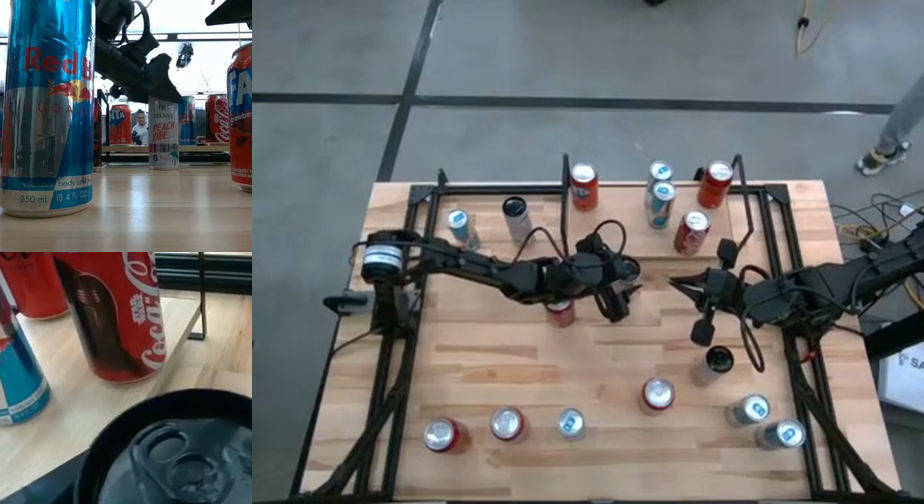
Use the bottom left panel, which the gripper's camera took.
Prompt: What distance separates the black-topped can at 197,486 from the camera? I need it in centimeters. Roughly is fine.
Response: Approx. 8cm

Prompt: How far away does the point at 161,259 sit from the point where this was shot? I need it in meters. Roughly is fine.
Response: Approx. 0.50m

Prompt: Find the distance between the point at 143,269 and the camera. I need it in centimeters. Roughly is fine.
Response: Approx. 21cm

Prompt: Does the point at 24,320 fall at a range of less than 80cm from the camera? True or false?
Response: True

